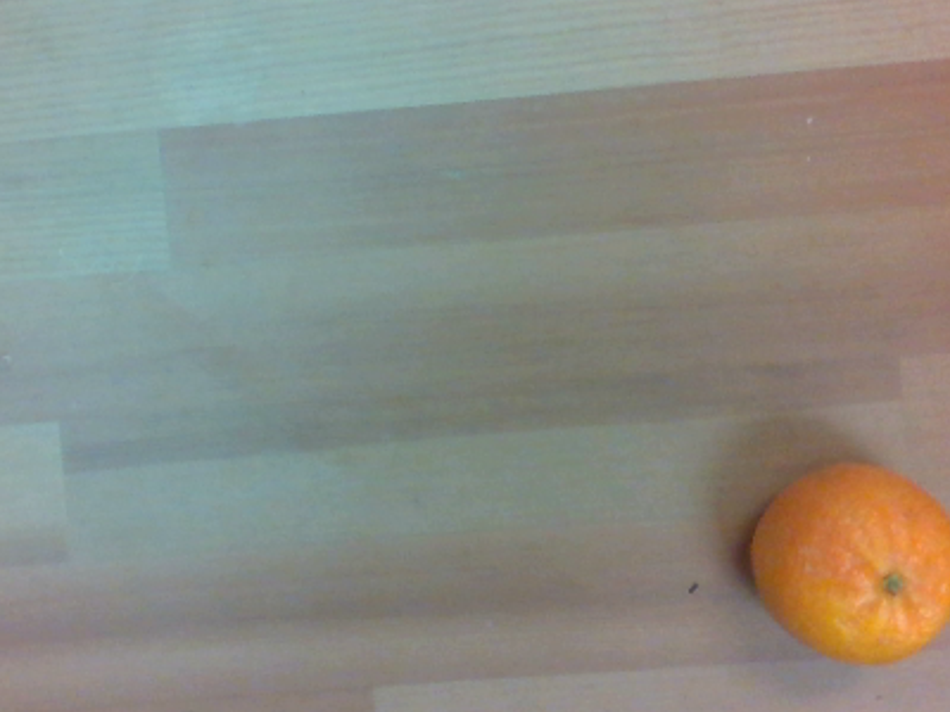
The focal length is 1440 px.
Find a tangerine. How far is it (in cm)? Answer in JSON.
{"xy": [858, 561], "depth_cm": 38.5}
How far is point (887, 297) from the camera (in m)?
0.428
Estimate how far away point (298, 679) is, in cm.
42.9
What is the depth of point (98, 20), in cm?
43.1
